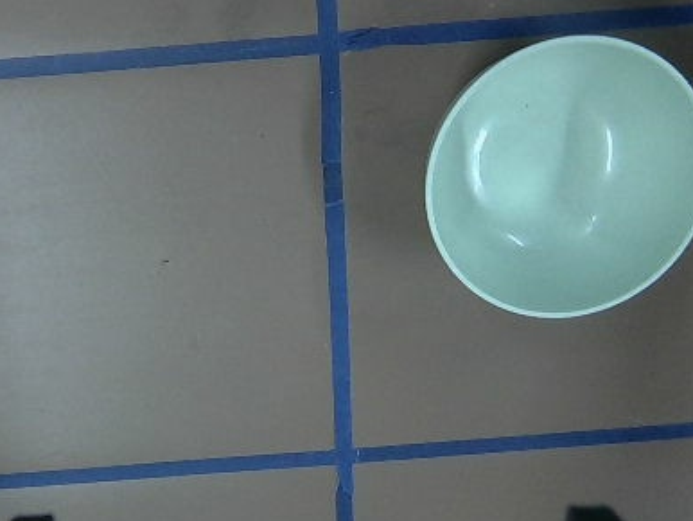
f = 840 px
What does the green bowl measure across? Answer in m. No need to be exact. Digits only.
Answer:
0.14
